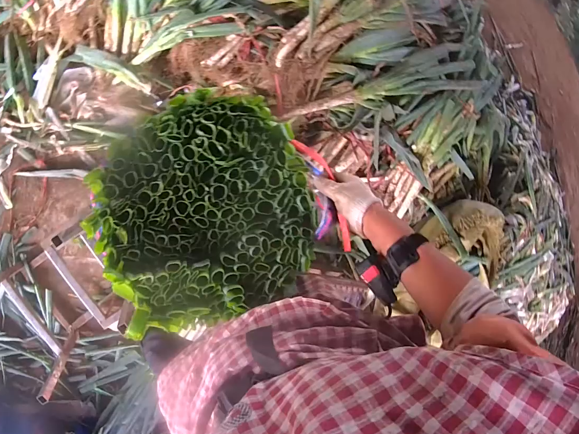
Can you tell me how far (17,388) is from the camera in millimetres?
810

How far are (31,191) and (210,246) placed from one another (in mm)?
765

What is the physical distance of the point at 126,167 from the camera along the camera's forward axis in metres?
0.41

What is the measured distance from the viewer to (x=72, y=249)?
86.9 centimetres

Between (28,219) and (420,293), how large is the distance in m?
1.07

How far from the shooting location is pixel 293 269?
0.51m

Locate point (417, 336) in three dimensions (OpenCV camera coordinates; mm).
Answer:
(188, 158, 412)

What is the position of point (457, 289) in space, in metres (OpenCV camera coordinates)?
(0.202, 0.075, 0.339)

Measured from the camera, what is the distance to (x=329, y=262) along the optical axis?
3.863 ft

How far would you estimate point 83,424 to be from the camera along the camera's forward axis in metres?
0.89

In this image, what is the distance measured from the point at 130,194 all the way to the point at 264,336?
0.27 metres

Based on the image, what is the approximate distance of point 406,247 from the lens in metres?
0.39

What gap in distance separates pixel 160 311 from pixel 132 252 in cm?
9.9

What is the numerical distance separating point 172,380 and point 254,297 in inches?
8.68

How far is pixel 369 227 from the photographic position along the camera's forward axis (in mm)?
430

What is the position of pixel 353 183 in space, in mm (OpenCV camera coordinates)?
(89, -46, 439)

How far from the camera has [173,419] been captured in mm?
456

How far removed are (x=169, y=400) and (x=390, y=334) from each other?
391 millimetres
